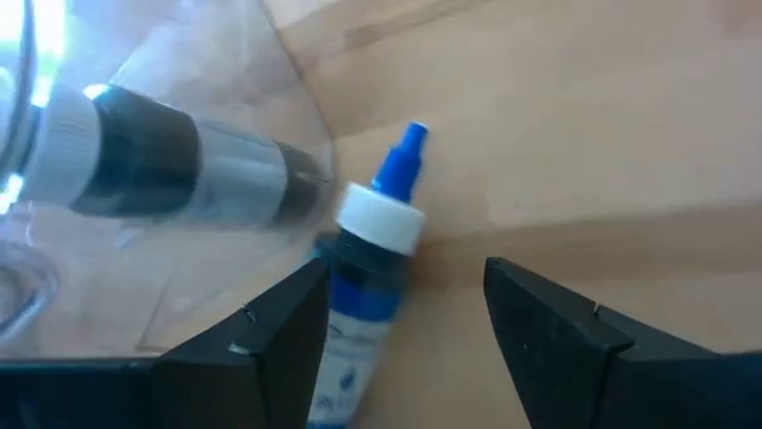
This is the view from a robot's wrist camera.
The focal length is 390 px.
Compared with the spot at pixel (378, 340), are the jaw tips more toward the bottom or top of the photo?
top
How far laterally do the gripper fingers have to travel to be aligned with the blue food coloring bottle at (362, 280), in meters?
left 0.016 m
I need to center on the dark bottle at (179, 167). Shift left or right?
left
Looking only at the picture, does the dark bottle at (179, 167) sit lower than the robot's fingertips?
no
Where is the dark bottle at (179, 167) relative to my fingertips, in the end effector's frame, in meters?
left 0.067 m, up 0.030 m and forward 0.011 m
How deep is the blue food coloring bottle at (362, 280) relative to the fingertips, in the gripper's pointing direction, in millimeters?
approximately 9 mm
